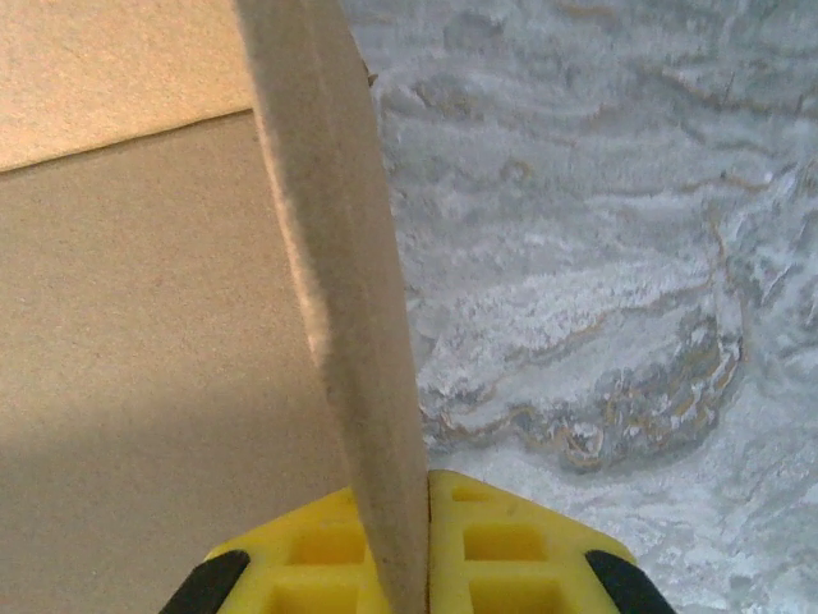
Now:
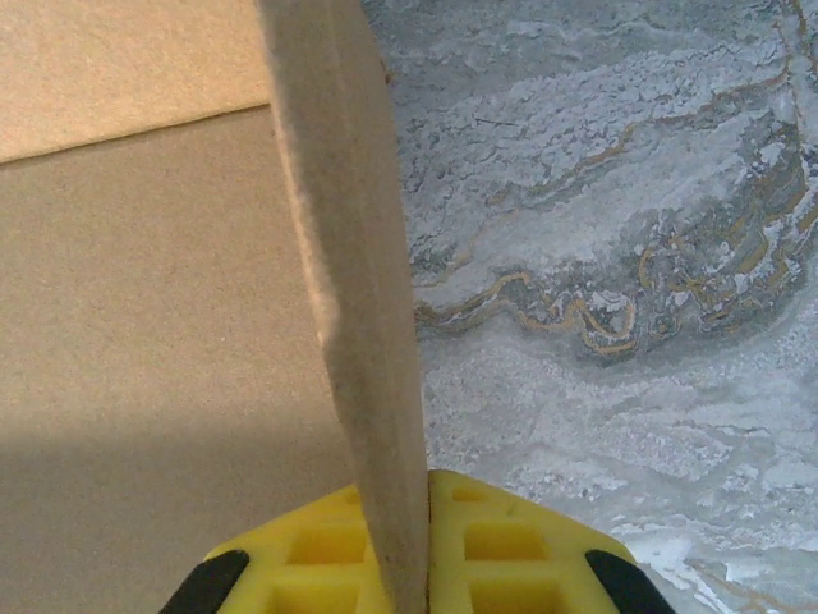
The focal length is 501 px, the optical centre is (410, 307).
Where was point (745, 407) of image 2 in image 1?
[674, 507]
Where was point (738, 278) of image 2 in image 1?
[673, 419]
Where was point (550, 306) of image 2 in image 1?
[545, 431]
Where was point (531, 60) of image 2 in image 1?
[539, 263]
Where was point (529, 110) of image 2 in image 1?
[537, 297]
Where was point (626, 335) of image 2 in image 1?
[596, 454]
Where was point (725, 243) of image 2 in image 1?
[665, 395]
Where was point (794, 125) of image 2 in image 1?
[713, 318]
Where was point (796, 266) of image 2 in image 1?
[712, 413]
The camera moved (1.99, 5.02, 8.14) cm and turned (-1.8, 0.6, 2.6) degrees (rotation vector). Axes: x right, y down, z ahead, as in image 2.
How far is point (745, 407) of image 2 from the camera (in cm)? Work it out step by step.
Same point in image 1: (674, 507)
Lens distortion: small
With the camera's turn undone = (674, 507) rotated by (1.8, -0.6, -2.6) degrees = (673, 476)
Disparity in x = 673 − 745 = -72 px
Pixels from centre = 673 − 410 = 263 px
Depth = (focal length × move right − pixels from centre × move ahead) ÷ disparity = (501 × 1.99 − 263 × 8.14) ÷ (-72) = (996.99 − 2140.82) ÷ (-72) = -1143.83 ÷ (-72) = 15.9 cm
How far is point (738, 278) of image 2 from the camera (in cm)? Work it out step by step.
Same point in image 1: (673, 419)
Lens distortion: small
With the camera's turn undone = (673, 419) rotated by (1.8, -0.6, -2.6) degrees = (669, 390)
Disparity in y = 390 − 278 = 112 px
Pixels from centre = 390 − 307 = 83 px
Depth = (focal length × move down − pixels from centre × move ahead) ÷ disparity = (501 × 5.02 − 83 × 8.14) ÷ 112 = (2515.02 − 675.62) ÷ 112 = 1839.4 ÷ 112 = 16.4 cm
